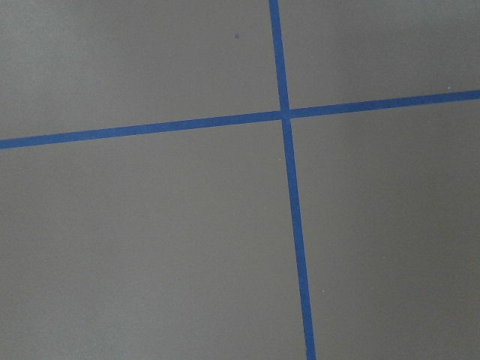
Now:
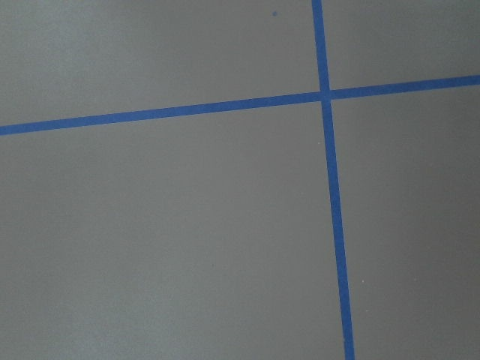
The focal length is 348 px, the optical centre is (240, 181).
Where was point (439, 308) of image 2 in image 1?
[394, 315]
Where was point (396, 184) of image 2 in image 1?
[352, 198]
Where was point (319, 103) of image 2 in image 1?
[280, 121]
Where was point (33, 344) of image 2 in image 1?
out of view
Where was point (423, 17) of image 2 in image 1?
[375, 41]
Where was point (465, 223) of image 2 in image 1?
[417, 234]
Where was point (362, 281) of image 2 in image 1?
[322, 291]
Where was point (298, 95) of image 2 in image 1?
[259, 114]
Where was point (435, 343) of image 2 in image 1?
[392, 349]
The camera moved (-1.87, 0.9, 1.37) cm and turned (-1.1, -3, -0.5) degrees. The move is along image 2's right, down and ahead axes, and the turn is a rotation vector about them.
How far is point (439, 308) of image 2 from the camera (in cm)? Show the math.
In image 1: (394, 315)
Lens distortion: small
Corrected for the turn = (394, 315) rotated by (1.1, 3, 0.5) degrees = (414, 312)
Shift in x = 414 - 439 = -25 px
Pixels from centre = 414 - 240 = 174 px
Depth = (focal length * move right - pixels from centre * move ahead) / shift = (348 * (-1.87) - 174 * 1.37) / (-25) = (-650.76 - 238.38) / (-25) = -889.14 / (-25) = 35.6 cm
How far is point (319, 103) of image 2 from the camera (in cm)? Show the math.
In image 1: (280, 121)
Lens distortion: small
Corrected for the turn = (280, 121) rotated by (1.1, 3, 0.5) degrees = (299, 114)
Shift in x = 299 - 319 = -20 px
Pixels from centre = 299 - 240 = 59 px
Depth = (focal length * move right - pixels from centre * move ahead) / shift = (348 * (-1.87) - 59 * 1.37) / (-20) = (-650.76 - 80.83) / (-20) = -731.59 / (-20) = 36.6 cm
